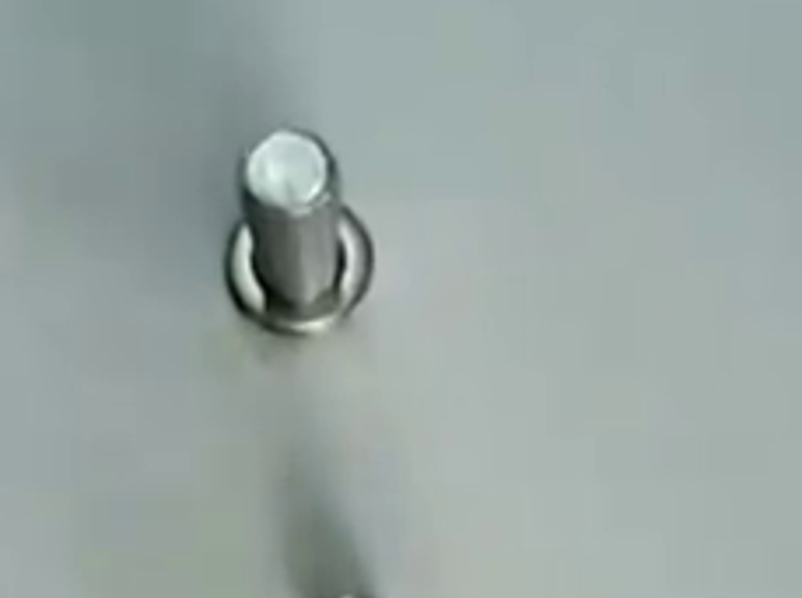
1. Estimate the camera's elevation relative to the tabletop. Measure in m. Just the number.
0.188
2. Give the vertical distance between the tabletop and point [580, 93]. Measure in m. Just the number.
0.000
